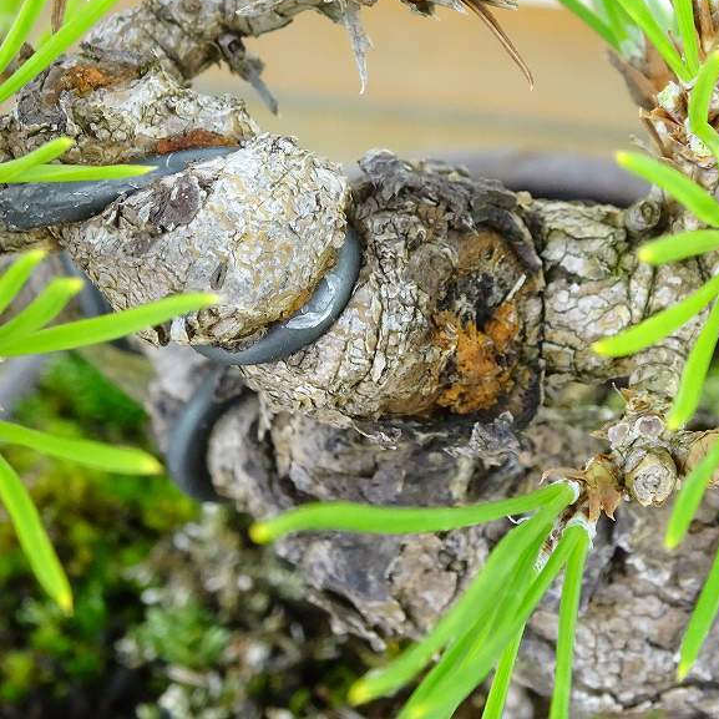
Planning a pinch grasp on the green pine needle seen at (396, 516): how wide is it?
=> 2 millimeters.
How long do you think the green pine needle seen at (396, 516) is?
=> 24 millimeters.
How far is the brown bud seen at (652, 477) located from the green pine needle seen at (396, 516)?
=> 30 millimeters.
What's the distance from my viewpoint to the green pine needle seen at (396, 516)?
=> 108 millimeters.
